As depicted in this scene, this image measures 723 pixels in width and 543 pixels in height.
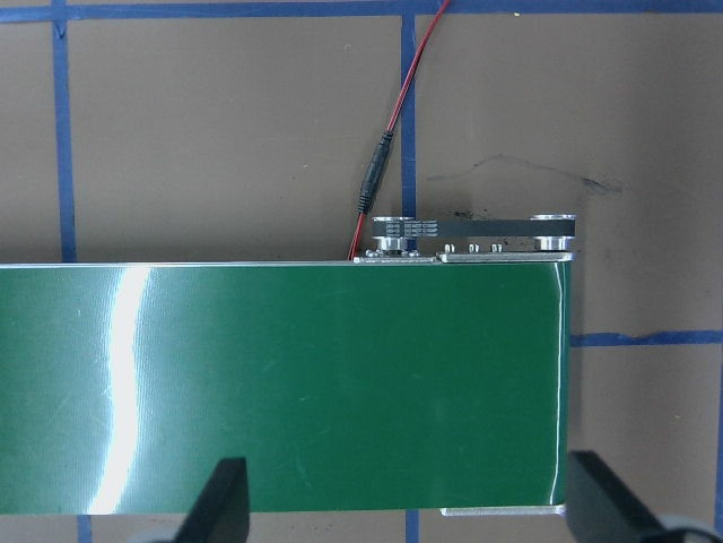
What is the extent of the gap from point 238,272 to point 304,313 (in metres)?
0.046

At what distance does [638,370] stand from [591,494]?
301 millimetres

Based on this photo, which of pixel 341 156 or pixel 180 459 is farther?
pixel 341 156

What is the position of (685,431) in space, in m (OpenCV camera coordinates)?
(0.242, 0.122, 0.395)

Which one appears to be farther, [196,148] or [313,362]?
[196,148]

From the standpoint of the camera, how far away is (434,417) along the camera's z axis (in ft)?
1.051

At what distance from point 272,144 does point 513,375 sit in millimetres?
225

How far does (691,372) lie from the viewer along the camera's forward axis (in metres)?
0.391

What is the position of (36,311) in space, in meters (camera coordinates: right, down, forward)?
(-0.196, 0.024, 0.311)

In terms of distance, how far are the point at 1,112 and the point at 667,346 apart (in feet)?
1.669

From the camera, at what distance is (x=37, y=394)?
31.4 centimetres

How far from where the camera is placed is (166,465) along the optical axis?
0.319 m

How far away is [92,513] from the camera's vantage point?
1.045ft

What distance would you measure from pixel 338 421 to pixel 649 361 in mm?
240

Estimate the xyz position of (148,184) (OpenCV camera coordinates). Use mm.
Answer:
(-154, -61, 369)

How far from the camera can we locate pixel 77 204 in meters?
0.369

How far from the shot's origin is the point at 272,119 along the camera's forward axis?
14.52 inches

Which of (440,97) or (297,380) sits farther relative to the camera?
(440,97)

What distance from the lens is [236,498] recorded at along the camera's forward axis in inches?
5.22

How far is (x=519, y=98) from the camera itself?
0.373 meters

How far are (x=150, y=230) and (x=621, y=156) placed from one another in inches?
13.49
